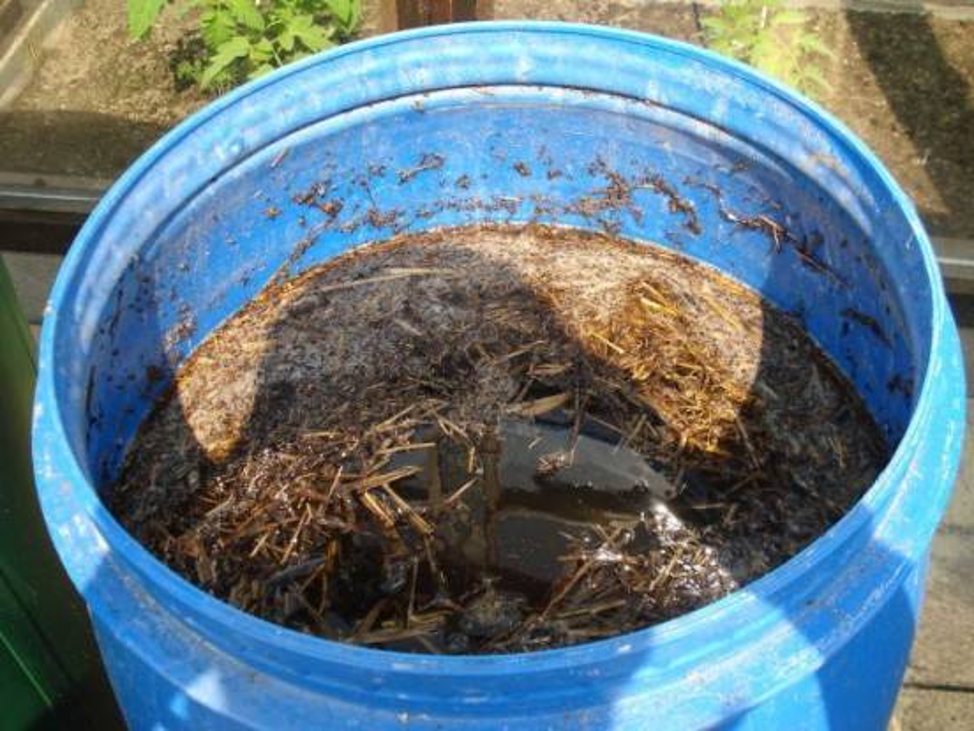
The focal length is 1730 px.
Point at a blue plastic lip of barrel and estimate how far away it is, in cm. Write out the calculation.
Pixel: (530, 659)
Opposite edges: (36, 447), (939, 348)
Apparent size = sqrt((939 - 36)^2 + (447 - 348)^2) = 908 px
Real size: about 54.0 cm
Distance from the camera = focal length * real size / apparent size = 1730 * 54.0 / 908 = 102.9 cm
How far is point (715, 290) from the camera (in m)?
1.47
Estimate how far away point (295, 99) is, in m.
1.36
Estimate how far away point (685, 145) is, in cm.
140.6
